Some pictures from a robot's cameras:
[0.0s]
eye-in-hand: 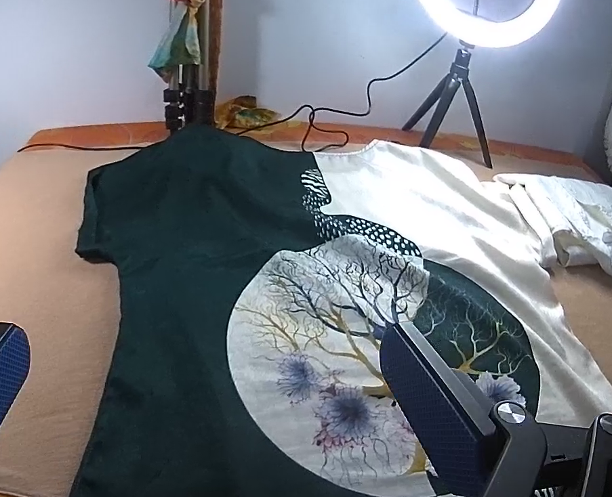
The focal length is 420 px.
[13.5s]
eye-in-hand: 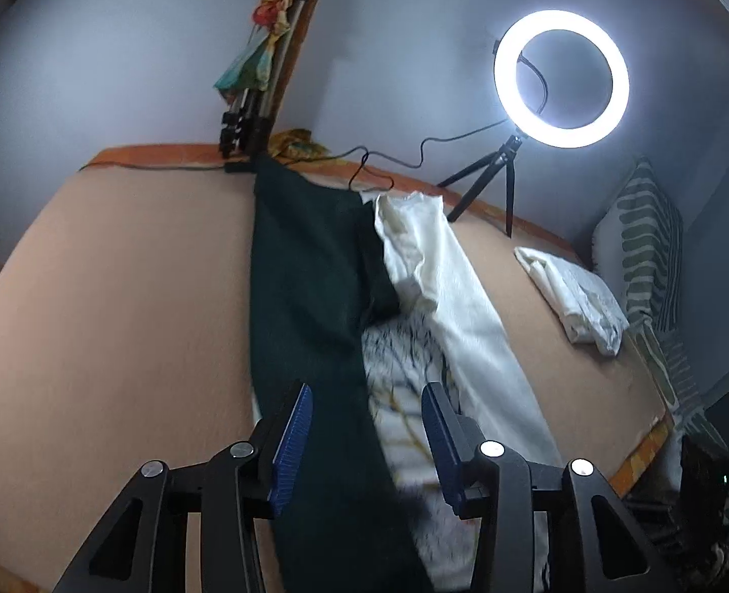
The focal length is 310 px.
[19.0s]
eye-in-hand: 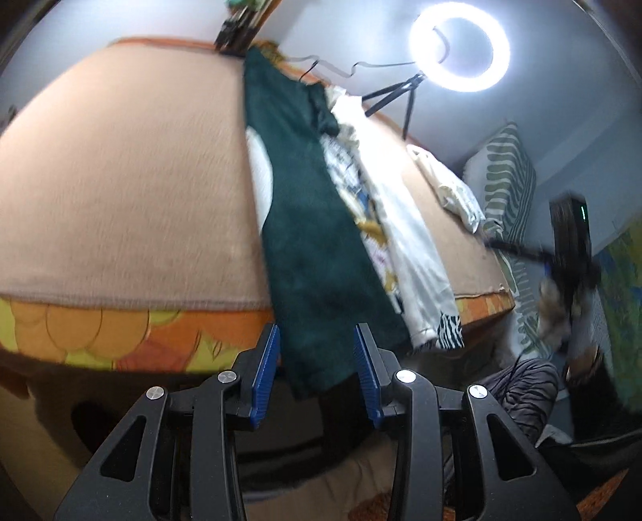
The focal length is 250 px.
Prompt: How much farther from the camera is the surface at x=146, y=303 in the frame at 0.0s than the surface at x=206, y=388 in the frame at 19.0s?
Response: 10.2in

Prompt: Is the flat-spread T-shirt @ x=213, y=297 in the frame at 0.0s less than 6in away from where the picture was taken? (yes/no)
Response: No

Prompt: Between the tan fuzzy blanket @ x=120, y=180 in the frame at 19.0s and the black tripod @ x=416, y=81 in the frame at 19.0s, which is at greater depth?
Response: The black tripod

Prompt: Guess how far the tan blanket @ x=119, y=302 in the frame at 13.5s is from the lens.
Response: 8.1in

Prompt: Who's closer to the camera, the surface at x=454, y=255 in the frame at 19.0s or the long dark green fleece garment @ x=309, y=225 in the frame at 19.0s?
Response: The long dark green fleece garment @ x=309, y=225 in the frame at 19.0s

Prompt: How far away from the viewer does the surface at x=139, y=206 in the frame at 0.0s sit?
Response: 16.9in

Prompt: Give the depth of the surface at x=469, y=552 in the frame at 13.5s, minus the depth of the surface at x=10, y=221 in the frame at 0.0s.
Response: -9.0in

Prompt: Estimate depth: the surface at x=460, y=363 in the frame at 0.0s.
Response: 13.1in

